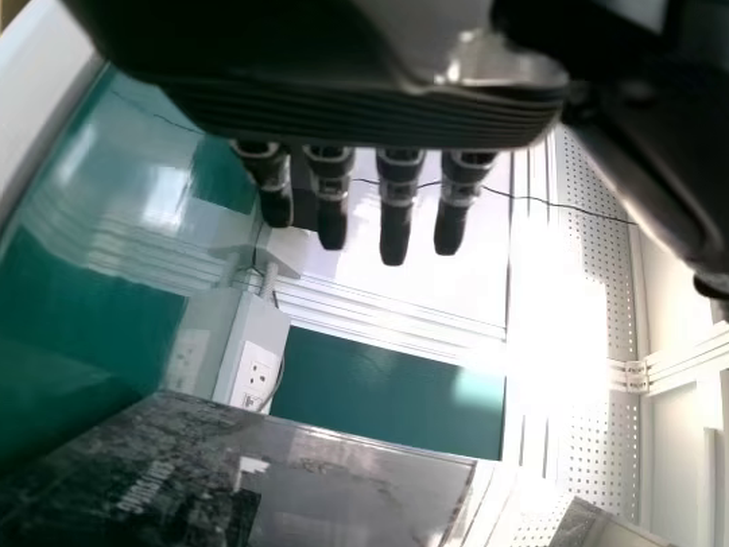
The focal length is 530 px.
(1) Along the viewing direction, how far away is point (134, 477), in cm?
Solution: 15.8 centimetres
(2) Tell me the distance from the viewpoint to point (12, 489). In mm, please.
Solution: 125 millimetres
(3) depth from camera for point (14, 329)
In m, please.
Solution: 0.134 metres
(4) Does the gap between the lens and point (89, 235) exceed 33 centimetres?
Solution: no
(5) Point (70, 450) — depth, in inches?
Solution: 6.5 inches
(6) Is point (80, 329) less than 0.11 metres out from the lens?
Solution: no
